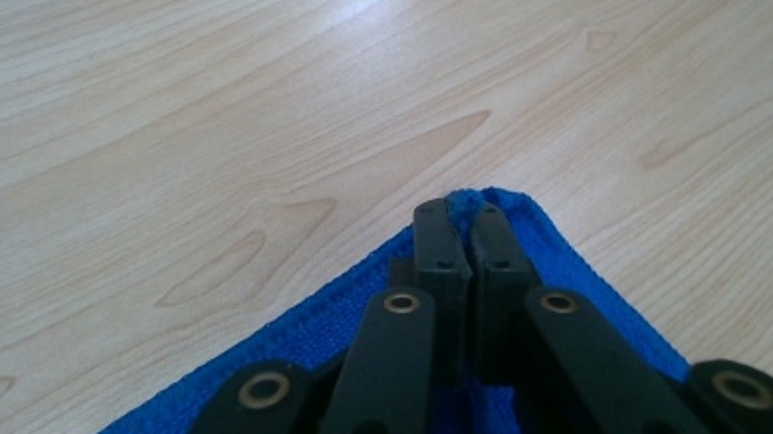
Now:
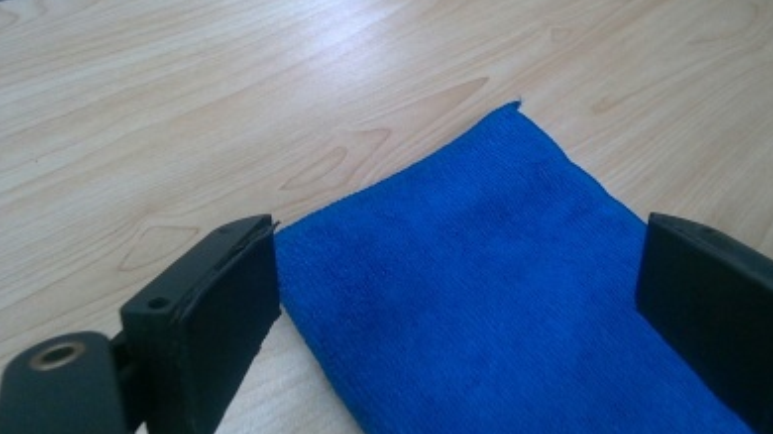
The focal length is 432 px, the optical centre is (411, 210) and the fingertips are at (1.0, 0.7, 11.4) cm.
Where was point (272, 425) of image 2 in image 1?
out of view
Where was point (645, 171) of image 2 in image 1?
[718, 268]
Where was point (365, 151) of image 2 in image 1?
[294, 238]
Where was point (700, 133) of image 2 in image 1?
out of view
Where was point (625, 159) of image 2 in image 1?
[688, 247]
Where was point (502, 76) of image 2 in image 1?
[511, 108]
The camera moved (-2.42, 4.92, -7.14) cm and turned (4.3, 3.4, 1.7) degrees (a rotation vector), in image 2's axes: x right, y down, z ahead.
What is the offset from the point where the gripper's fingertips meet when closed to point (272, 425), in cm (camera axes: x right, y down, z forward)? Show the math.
In image 1: out of view, so can't triangulate
Depth by eye ≈ 14.2 cm
Right of the camera = (x - centre x) × depth / focal length = (272 - 411) × 14.2 / 432 = -4.6 cm
Down from the camera = (y - centre y) × depth / focal length = (425 - 210) × 14.2 / 432 = 7.1 cm
From the fingertips = (right, down, depth) - fingertips = (-4.6, 7.1, 14.2) - (1.0, 0.7, 11.4) = (-5.6, 6.4, 2.8) cm
Is that point where the fingertips would close? no
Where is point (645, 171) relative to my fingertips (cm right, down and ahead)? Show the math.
In image 1: (718, 268)
Lens distortion: small
With the camera's turn undone = (718, 268) rotated by (-4.3, -3.4, -1.7) degrees = (686, 290)
Shift in y = 290 - 171 = 119 px
Pixels from centre = 290 - 210 = 80 px
Depth = (focal length × move down - pixels from centre × move ahead) / shift = (432 × 4.92 - 80 × (-7.14)) / 119 = (2125.44 - (-571.2)) / 119 = 2696.64 / 119 = 22.7 cm
Right of the camera = (x - centre x) × depth / focal length = (645 - 411) × 22.7 / 432 = 12.3 cm
Down from the camera = (y - centre y) × depth / focal length = (171 - 210) × 22.7 / 432 = -2.0 cm
From the fingertips = (right, down, depth) - fingertips = (12.3, -2.0, 22.7) - (1.0, 0.7, 11.4) = (11.3, -2.7, 11.3) cm
Is that point where the fingertips would close? no
